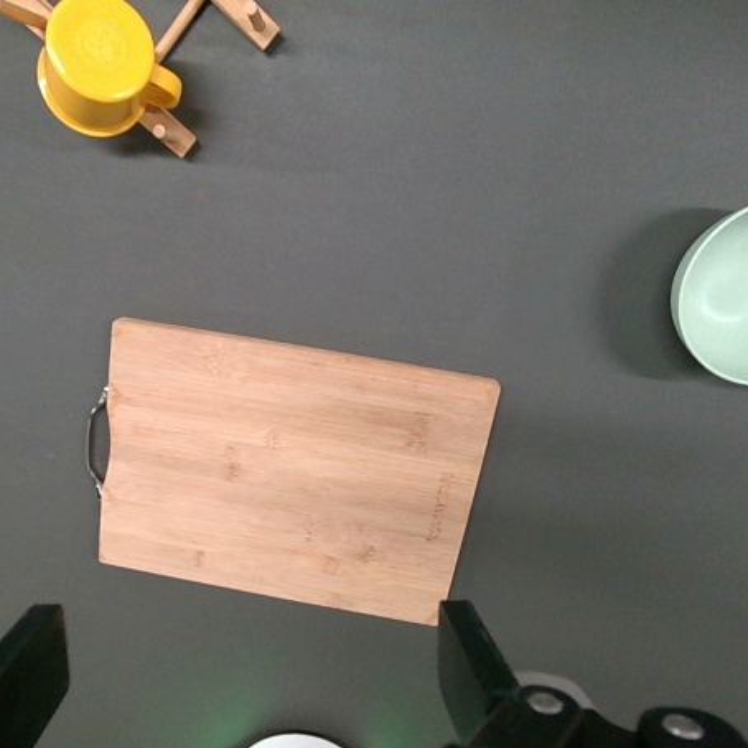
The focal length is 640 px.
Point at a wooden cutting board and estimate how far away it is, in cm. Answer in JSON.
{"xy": [295, 468], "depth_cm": 56.5}
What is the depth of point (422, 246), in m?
0.511
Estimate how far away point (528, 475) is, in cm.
55.5
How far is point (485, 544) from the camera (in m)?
0.576
